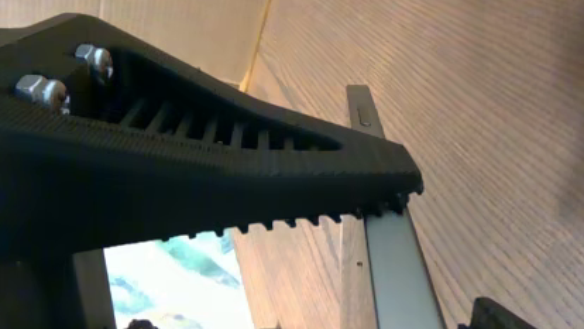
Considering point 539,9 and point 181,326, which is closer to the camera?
point 539,9

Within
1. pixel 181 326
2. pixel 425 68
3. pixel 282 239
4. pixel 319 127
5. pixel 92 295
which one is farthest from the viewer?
pixel 181 326

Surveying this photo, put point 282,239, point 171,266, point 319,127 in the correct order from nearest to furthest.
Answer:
point 319,127, point 282,239, point 171,266

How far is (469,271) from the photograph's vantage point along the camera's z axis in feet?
0.791

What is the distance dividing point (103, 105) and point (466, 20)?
0.789 ft

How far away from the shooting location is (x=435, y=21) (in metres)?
0.295

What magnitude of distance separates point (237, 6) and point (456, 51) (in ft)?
1.428

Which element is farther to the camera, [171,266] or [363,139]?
[171,266]

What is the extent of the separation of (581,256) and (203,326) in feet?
3.035

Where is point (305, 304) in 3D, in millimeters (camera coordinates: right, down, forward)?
(13, 131, 426)

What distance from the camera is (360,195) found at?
71 millimetres

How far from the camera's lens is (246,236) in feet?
2.042

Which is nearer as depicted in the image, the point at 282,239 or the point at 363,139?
the point at 363,139

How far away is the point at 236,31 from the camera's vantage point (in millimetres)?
660

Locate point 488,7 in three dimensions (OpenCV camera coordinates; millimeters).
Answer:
(108, -86, 253)

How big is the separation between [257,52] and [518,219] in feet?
1.707

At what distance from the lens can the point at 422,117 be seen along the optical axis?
295mm

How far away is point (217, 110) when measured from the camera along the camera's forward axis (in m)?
0.085

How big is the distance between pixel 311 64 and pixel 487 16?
0.244 meters

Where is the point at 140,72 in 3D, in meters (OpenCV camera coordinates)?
(-0.029, -0.017, 0.088)

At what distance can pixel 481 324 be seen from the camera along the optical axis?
8.4 centimetres

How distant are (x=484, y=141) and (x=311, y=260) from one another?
0.737ft

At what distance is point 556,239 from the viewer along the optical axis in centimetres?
19.6
